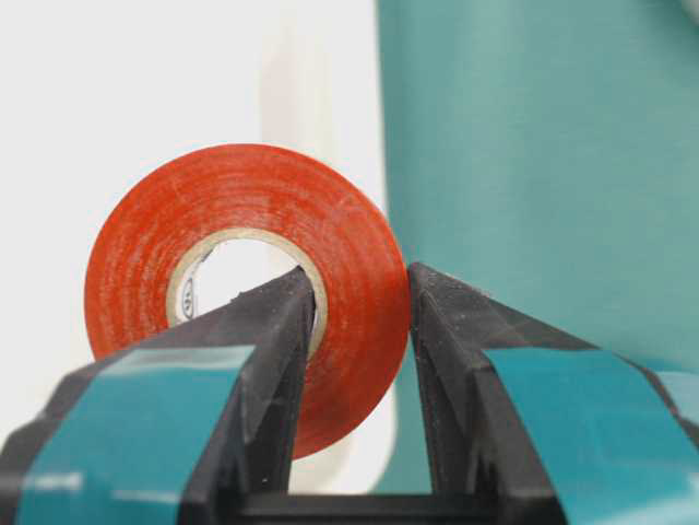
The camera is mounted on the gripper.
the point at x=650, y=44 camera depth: 0.223 meters
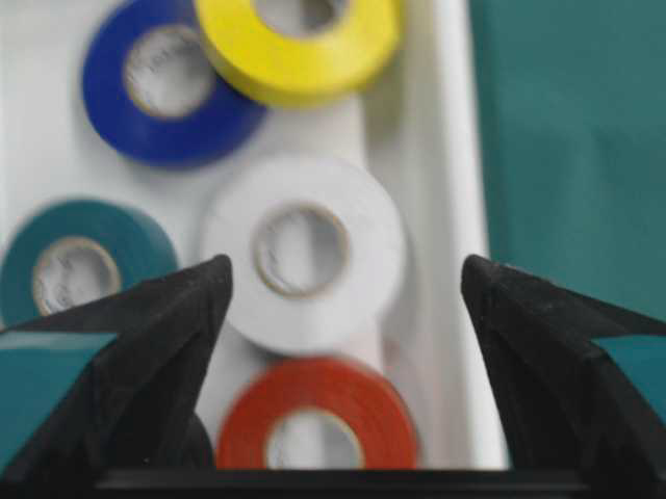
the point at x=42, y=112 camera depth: 0.284 meters
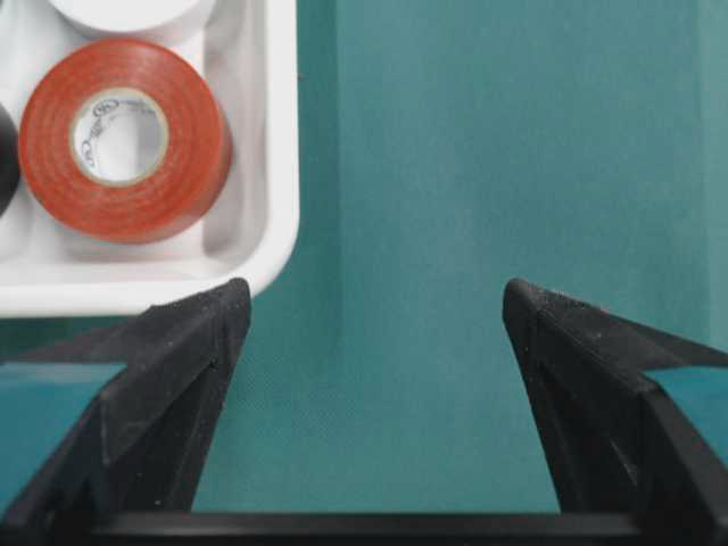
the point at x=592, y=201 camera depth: 0.272 meters
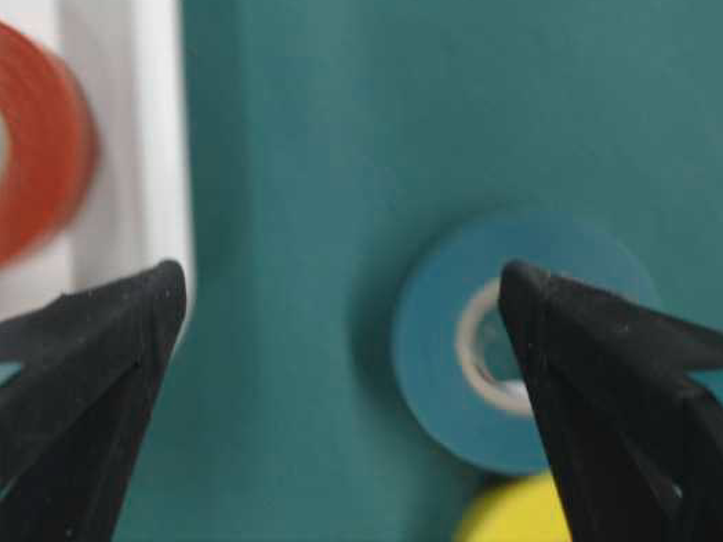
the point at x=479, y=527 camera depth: 0.236 meters
